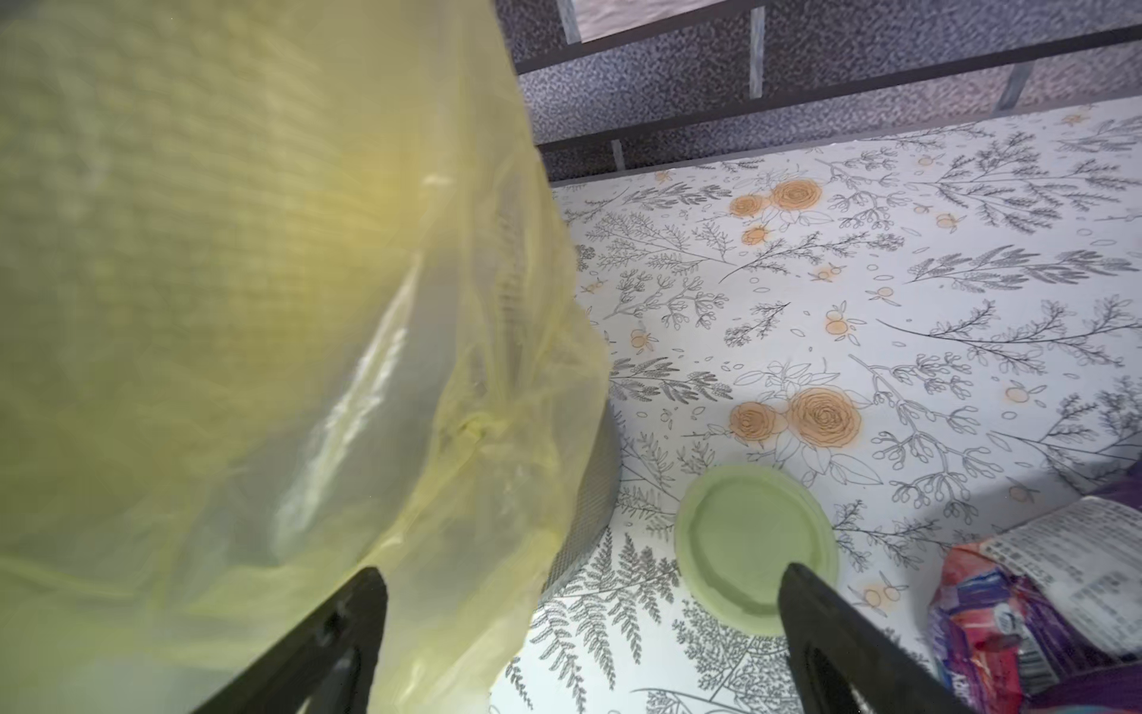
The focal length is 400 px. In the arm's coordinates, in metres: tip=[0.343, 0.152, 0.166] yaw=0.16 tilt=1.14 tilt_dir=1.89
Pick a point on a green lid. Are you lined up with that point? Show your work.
Green lid: at (751, 526)
Going straight down, the gripper lands at: (671, 644)
Offset right in the image: about 0.052 m
Offset up in the image: about 0.049 m
Image right, in the arm's axes = (cos(yaw), sin(yaw)) = (cos(0.16), sin(0.16)) = (0.987, 0.159)
Image up, in the arm's axes = (-sin(yaw), cos(yaw)) = (-0.159, 0.987)
Move = offset right * image right + offset up * image up = 0.052 * (0.987, 0.159) + 0.049 * (-0.159, 0.987) = (0.044, 0.057) m
New position = tip + move = (0.343, 0.152) + (0.044, 0.057) = (0.387, 0.209) m
Length of the move = sqrt(0.044^2 + 0.057^2) = 0.072 m
Lined up (within 0.02 m)? 0.072 >= 0.02, so no
